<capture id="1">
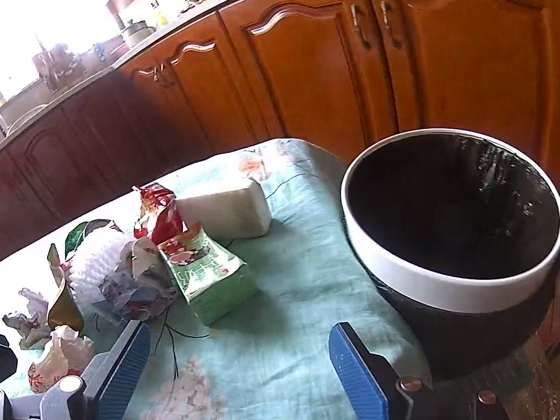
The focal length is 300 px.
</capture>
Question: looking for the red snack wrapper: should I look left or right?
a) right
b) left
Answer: b)

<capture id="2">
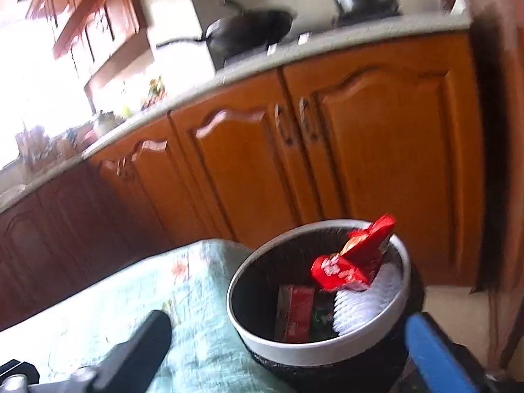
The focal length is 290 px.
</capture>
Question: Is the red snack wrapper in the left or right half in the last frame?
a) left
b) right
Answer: b)

